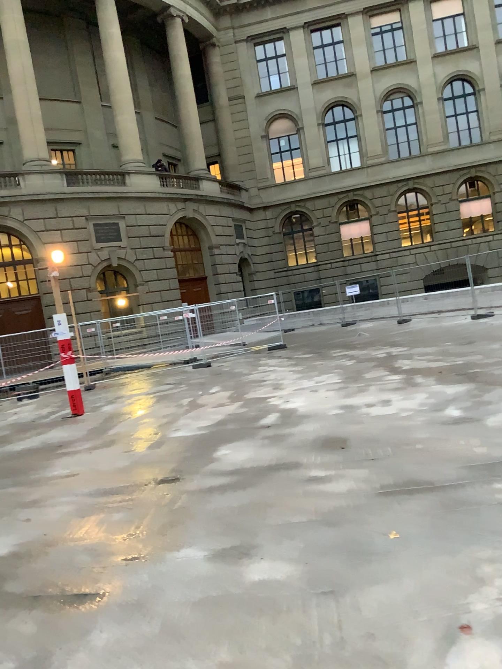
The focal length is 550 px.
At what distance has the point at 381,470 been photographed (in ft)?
14.5

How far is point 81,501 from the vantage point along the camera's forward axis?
4785 mm

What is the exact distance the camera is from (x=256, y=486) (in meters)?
4.49

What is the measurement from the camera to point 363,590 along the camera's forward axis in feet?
8.67

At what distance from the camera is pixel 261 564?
3078mm

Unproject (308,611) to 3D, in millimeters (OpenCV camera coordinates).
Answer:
(270, 1307, 2547)

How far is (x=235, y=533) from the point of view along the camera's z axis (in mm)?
3582

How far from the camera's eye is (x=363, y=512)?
3.61 metres

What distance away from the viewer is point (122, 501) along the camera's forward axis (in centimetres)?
463

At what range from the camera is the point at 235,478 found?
189 inches

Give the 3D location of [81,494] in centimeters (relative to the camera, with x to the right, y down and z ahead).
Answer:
(-152, 150, 500)

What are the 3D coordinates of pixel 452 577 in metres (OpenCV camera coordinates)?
(0.97, 1.20, 2.65)

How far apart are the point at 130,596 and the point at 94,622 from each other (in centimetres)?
25

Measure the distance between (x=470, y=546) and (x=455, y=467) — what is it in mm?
1329
